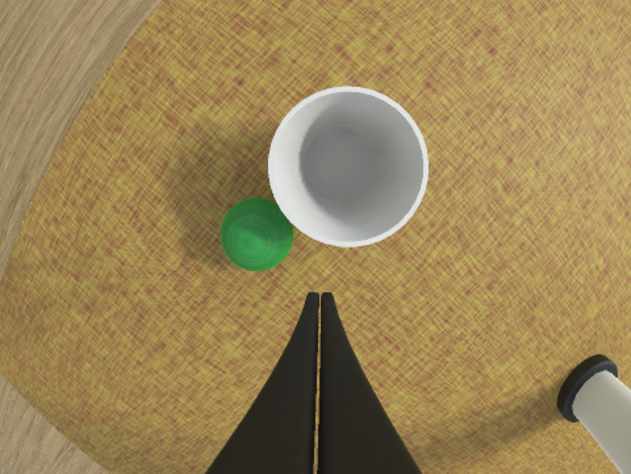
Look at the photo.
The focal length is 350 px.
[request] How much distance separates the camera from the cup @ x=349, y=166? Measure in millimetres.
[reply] 268 mm
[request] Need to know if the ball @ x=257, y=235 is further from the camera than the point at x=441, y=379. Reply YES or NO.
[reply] NO
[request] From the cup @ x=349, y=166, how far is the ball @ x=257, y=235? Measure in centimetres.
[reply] 9.2 cm
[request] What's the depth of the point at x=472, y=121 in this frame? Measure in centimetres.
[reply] 26.2 cm
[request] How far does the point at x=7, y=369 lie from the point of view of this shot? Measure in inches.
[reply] 12.9 in
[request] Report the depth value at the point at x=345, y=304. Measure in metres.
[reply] 0.296 m
